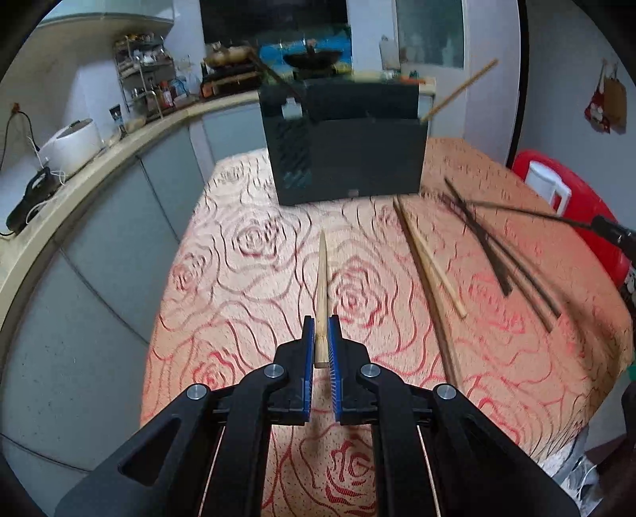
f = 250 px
Q: So is the spot at (311,255) further from the camera than 0.42 metres, would you say?
(a) No
(b) Yes
A: a
Q: 0.3 metres: is the spot at (146,189) farther than that from the camera?
(a) Yes
(b) No
A: a
Q: Need the farther of the spot at (332,261) and the spot at (317,374) from the camera.
(a) the spot at (332,261)
(b) the spot at (317,374)
A: a
Q: does the camera sit more than 0.4 metres from the spot at (392,343)
(a) Yes
(b) No
A: b
Q: Please tell me the depth of the spot at (291,77) as seen from the camera.
(a) 2.279 metres
(b) 1.119 metres
(c) 4.643 metres
A: b
Q: What's the length of the vector from the spot at (162,104) to the spot at (332,261)?
(a) 1.391 metres
(b) 0.722 metres
A: a
Q: Let me know the depth of the spot at (162,104).
(a) 8.291 metres
(b) 1.916 metres
(c) 0.921 metres
(d) 3.986 metres
A: c
